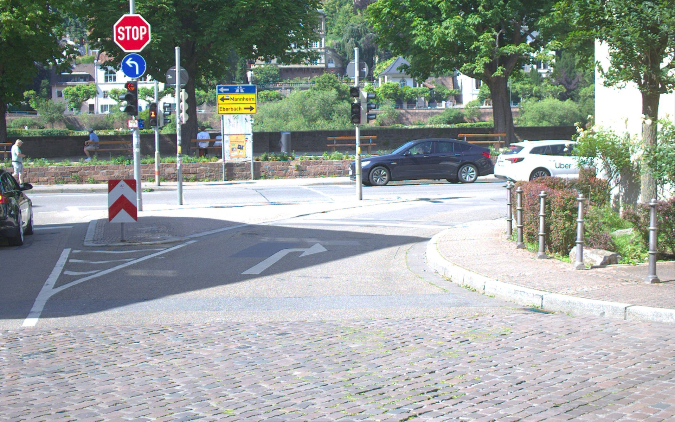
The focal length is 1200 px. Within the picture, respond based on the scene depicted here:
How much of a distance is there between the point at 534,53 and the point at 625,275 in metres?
46.1

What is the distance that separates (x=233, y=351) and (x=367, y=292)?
4183mm

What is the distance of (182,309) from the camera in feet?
40.5

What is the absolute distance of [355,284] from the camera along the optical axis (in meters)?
14.5

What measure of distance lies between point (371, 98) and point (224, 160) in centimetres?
1395

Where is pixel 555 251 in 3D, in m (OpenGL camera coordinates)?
(2.96, -0.60, -16.21)

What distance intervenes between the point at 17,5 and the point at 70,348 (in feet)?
118

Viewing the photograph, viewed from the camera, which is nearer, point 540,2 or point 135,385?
point 135,385

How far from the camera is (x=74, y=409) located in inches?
290

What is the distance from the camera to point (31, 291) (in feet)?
47.0

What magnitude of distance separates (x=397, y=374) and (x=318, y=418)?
150 centimetres

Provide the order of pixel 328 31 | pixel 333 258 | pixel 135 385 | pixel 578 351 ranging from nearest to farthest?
pixel 135 385
pixel 578 351
pixel 333 258
pixel 328 31

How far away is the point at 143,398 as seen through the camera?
25.1ft

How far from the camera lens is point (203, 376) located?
8453 mm

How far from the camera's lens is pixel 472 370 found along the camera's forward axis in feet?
27.9

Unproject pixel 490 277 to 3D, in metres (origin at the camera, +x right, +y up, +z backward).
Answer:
(1.80, -0.81, -13.94)

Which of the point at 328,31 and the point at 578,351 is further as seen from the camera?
the point at 328,31

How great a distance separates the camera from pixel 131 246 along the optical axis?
1995cm

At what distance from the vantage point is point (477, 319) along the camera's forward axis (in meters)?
11.3

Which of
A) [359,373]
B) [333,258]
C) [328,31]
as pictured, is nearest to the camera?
[359,373]

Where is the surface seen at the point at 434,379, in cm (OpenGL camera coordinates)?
(68, -118, -829)

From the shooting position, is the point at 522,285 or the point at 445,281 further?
the point at 445,281

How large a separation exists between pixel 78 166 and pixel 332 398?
125ft
